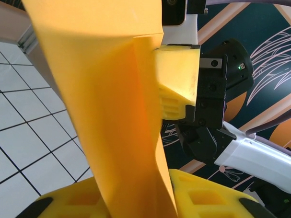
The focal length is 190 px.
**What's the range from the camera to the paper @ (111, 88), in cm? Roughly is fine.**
around 5 cm

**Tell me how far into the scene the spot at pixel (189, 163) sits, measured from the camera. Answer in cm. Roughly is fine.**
around 72 cm

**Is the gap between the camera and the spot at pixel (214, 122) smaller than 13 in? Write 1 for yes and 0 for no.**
1

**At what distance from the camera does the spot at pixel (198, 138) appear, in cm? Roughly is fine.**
around 25 cm

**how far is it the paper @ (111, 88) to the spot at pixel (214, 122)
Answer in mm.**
around 130 mm

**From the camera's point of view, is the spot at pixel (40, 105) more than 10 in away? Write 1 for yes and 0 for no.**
1

